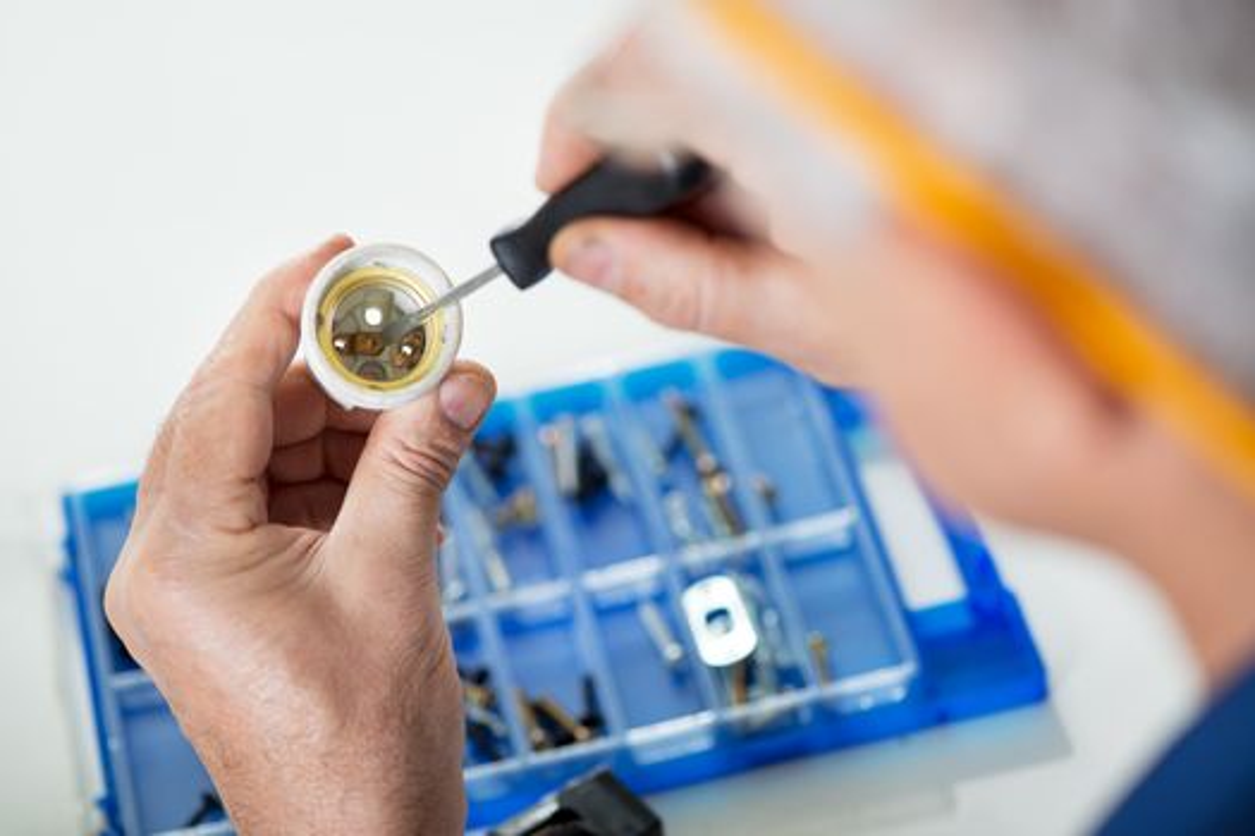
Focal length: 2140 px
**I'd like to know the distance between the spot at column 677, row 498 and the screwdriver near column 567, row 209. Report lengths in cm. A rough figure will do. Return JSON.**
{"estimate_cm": 29}

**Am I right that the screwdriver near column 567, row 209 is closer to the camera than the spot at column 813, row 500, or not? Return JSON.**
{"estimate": true}

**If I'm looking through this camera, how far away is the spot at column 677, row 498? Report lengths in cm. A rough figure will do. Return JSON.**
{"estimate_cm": 86}

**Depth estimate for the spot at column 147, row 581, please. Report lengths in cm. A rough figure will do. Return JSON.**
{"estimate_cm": 63}

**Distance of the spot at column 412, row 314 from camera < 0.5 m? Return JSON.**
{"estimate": false}

